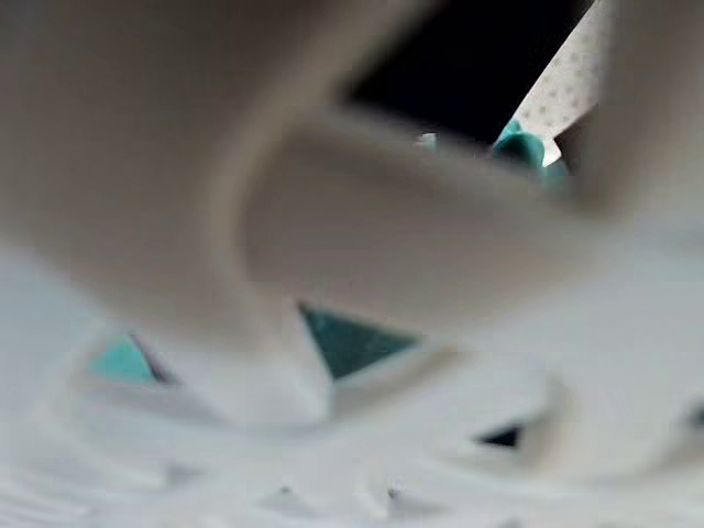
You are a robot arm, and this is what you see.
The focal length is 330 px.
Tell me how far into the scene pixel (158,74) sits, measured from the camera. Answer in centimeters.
2.9 centimeters
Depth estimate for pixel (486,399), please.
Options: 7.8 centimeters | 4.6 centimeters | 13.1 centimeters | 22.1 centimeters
4.6 centimeters
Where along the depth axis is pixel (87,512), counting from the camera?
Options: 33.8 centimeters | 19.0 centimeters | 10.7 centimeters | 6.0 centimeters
6.0 centimeters
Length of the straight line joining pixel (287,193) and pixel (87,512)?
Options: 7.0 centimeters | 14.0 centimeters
7.0 centimeters
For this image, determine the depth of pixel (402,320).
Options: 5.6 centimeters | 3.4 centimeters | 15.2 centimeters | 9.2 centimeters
5.6 centimeters
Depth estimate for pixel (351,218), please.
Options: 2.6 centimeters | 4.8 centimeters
4.8 centimeters
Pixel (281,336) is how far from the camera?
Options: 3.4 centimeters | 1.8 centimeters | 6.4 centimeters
6.4 centimeters
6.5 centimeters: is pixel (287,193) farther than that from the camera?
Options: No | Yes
No
